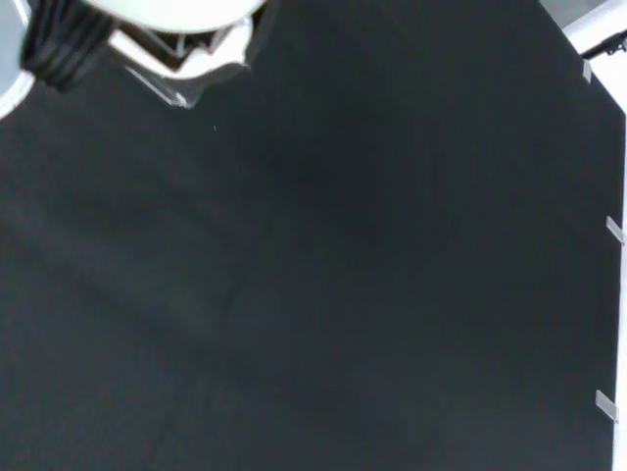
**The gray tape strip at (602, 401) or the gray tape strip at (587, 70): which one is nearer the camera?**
The gray tape strip at (602, 401)

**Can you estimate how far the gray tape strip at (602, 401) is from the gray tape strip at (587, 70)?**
Around 0.493 m

